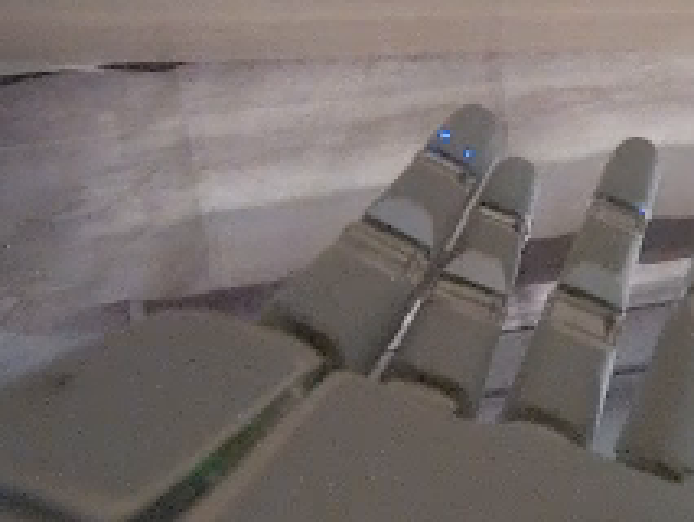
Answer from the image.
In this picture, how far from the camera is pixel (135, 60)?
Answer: About 61.8 cm
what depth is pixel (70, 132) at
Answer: About 65.2 cm
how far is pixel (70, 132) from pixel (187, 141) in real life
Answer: About 8.5 cm
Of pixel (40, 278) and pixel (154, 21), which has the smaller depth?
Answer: Pixel (154, 21)
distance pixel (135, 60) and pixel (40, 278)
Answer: About 17.7 cm
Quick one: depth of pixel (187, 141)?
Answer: About 63.4 cm
